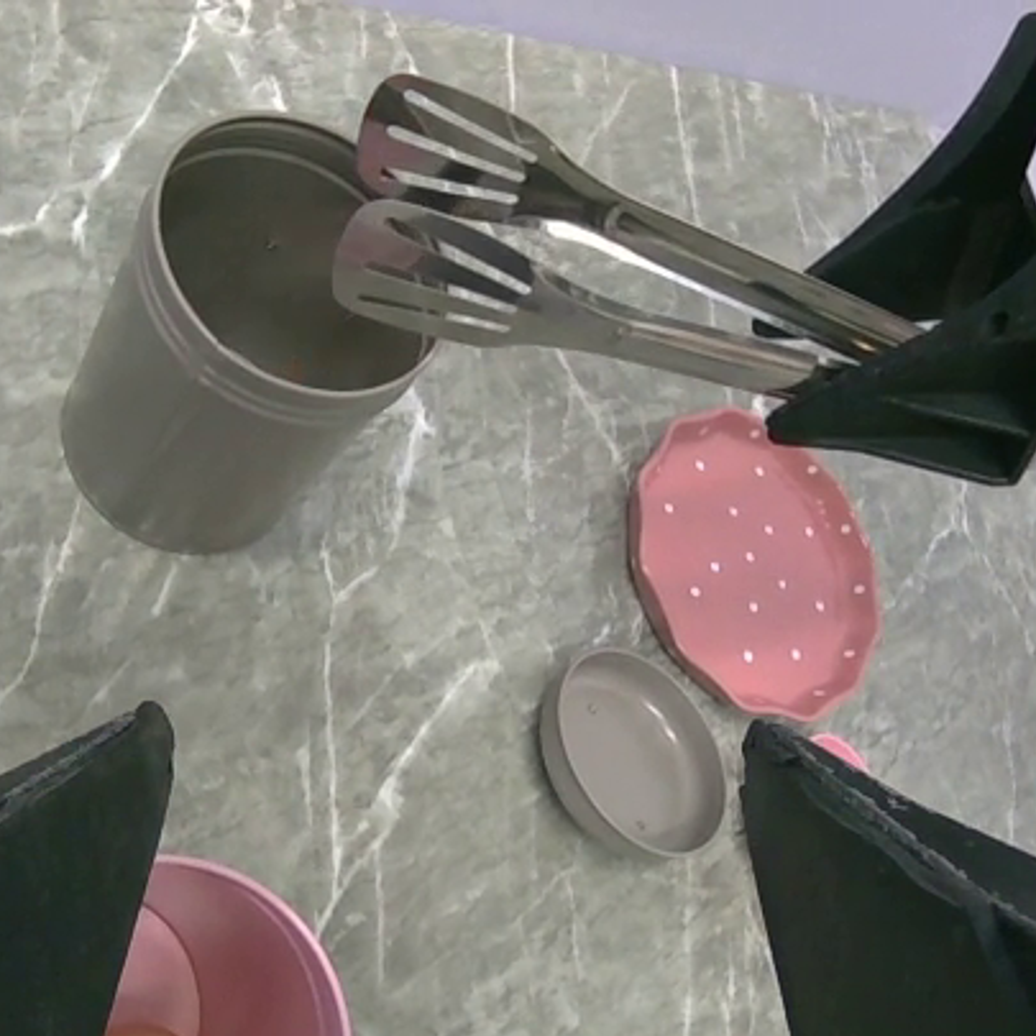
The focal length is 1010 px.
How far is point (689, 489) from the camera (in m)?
0.60
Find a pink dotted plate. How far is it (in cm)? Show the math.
Pixel: (755, 569)
Edge pixels: (679, 420), (825, 713)
Span in pixels = √((825 - 679)² + (713 - 420)²) = 327 px
True span ≈ 19.5 cm
Distance from the camera = focal length · true span / span in pixels = 1010 · 19.5 / 327 = 60.2 cm
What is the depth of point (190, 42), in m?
0.51
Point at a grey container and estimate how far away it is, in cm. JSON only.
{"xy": [226, 377], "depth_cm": 31.0}
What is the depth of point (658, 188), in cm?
68.1
